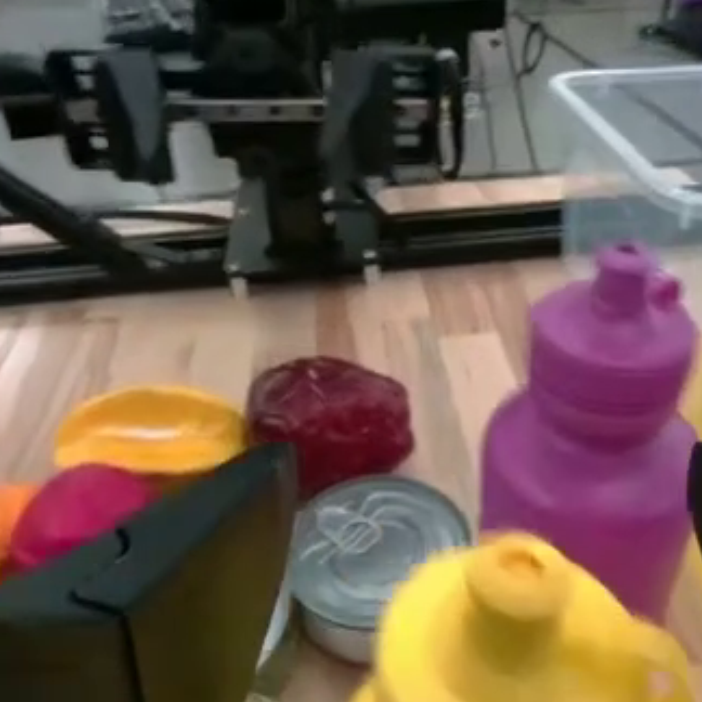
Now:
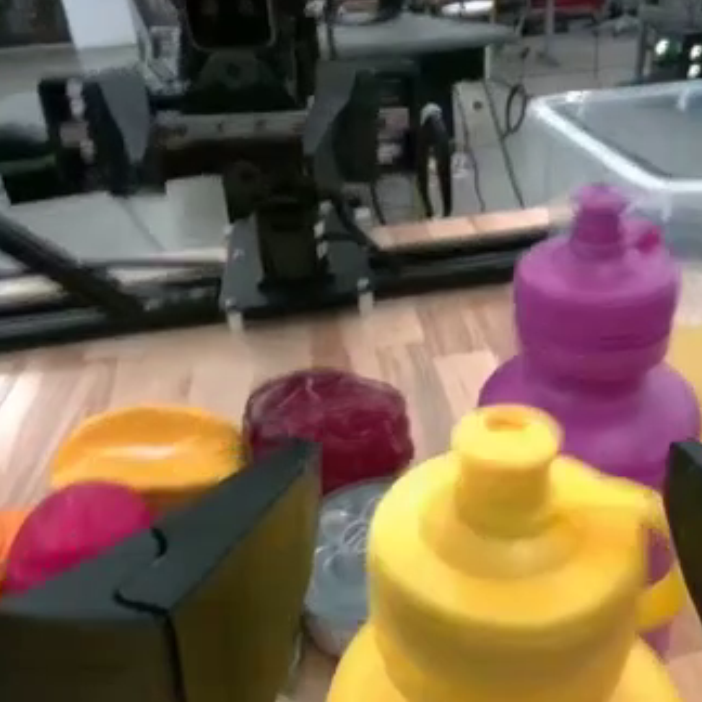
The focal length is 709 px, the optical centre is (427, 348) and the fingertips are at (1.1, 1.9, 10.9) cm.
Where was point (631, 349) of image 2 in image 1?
[642, 414]
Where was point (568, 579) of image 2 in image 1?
out of view
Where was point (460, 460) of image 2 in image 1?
[469, 587]
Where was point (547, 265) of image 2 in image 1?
[565, 321]
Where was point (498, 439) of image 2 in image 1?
[510, 581]
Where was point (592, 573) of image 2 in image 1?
out of view
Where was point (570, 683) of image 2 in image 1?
out of view
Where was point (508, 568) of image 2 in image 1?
out of view
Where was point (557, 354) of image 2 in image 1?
[568, 409]
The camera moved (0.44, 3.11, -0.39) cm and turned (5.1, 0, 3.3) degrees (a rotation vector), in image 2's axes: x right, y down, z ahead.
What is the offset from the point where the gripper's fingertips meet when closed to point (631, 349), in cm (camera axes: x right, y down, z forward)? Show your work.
Match in image 1: (642, 414)
Lens distortion: small
Corrected for the turn = (642, 414) rotated by (-5.1, 0, -3.3) degrees = (650, 466)
Shift in y = 466 - 349 = 117 px
Pixels from centre = 466 - 348 = 118 px
Depth = (focal length × move down - pixels from centre × move ahead) / shift = (709 × 3.11 - 118 × (-0.39)) / 117 = (2204.99 - (-46.02)) / 117 = 2251.01 / 117 = 19.2 cm
Right of the camera = (x - centre x) × depth / focal length = (631 - 427) × 19.2 / 709 = 5.5 cm
Down from the camera = (y - centre y) × depth / focal length = (349 - 348) × 19.2 / 709 = 0.0 cm
From the fingertips = (right, down, depth) - fingertips = (5.5, 0.0, 19.2) - (1.1, 1.9, 10.9) = (4.4, -1.9, 8.3) cm
Would the fingertips close on that exact spot? no
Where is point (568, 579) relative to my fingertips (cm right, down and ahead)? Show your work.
Match in image 1: out of view, so can't triangulate
Depth by eye ≈ 10.8 cm
Right of the camera = (x - centre x) × depth / focal length = (568 - 427) × 10.8 / 709 = 2.1 cm
Down from the camera = (y - centre y) × depth / focal length = (579 - 348) × 10.8 / 709 = 3.5 cm
From the fingertips = (right, down, depth) - fingertips = (2.1, 3.5, 10.8) - (1.1, 1.9, 10.9) = (1.0, 1.6, -0.1) cm
Would the fingertips close on that exact spot? maybe
